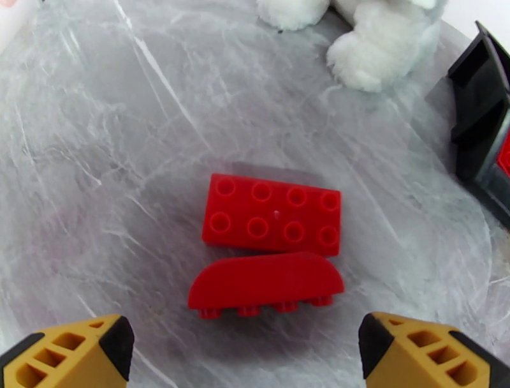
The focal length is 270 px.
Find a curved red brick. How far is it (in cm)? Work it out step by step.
Location: (264, 284)
Endpoints: (263, 255), (267, 305)
Size in the image = √((267 − 263)² + (305 − 255)²) = 50 px
Physical size ≈ 2.0 cm
Depth = focal length × physical size / size in the image = 270 × 2.0 / 50 = 10.8 cm
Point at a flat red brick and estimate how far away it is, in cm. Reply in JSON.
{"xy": [271, 214], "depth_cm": 11.8}
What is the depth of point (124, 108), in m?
0.15
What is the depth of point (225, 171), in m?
0.14
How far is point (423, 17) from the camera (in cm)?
10.3
